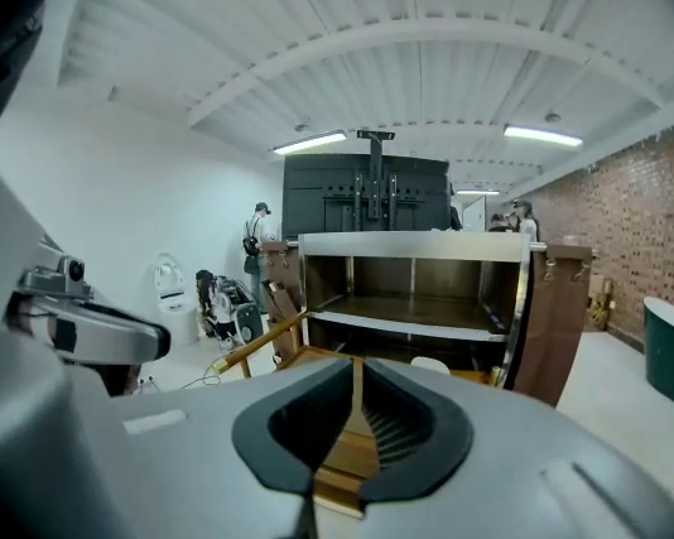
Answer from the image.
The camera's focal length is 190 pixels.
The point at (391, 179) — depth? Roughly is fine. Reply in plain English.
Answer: 3 ft, roughly.
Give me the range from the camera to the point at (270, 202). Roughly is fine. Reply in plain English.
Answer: Close to 11 ft.
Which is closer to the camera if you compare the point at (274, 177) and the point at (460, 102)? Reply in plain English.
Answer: Should be the point at (460, 102).
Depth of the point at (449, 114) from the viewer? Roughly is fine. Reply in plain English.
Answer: 7 ft from the camera.
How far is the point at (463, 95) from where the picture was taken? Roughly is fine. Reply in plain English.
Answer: 5 ft or so.
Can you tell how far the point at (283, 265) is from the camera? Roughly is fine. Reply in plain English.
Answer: About 3 ft.
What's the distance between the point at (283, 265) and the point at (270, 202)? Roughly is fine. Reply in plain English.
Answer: Estimated: 10 ft.
